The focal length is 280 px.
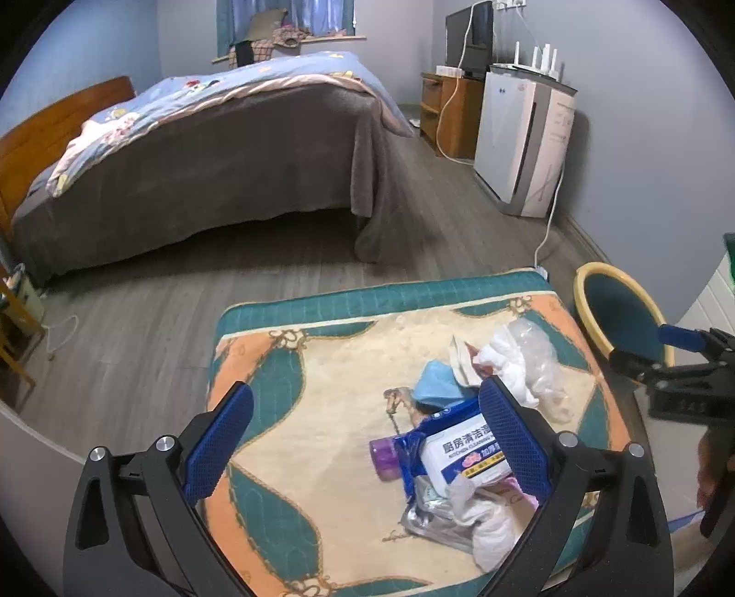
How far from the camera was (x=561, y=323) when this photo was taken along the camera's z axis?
356 mm

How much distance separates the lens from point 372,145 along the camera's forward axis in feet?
1.977

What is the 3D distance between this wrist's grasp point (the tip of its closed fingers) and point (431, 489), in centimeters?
14.9

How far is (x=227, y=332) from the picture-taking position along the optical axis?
1.164ft

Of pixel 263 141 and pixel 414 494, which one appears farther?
pixel 263 141

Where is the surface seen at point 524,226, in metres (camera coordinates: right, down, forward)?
(0.627, -0.309, 0.979)

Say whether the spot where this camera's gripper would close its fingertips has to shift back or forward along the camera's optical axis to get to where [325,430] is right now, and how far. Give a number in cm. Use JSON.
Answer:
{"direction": "forward", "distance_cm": 14.8}

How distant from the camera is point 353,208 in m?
0.677

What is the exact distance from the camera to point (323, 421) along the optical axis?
28.6 cm

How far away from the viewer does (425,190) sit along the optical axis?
113.6 cm

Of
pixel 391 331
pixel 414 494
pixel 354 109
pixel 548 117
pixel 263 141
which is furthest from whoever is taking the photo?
pixel 548 117

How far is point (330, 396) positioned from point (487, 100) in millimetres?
1302

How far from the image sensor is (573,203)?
87.8cm

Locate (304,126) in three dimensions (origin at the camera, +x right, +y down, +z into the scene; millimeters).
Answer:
(-153, -428, 578)

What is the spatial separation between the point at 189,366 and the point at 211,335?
0.333ft

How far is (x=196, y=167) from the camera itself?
0.612 m

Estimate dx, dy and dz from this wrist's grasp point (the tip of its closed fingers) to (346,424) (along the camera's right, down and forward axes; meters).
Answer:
(-0.023, 0.095, 0.154)

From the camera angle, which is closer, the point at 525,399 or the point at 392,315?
the point at 525,399

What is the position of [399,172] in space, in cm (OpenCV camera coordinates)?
(15.5, -64.0, 127.3)

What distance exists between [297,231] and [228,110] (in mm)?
476

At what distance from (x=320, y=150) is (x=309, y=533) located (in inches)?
28.64

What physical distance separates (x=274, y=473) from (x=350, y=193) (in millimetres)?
622

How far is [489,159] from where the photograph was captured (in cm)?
104.5

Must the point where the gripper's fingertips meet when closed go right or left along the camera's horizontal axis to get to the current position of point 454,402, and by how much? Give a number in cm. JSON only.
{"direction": "right", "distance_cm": 9.1}

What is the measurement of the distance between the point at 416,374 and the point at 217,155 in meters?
0.718

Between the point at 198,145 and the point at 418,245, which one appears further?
the point at 418,245

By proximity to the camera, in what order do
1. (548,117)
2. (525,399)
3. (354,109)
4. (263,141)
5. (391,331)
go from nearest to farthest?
(525,399) < (391,331) < (354,109) < (263,141) < (548,117)
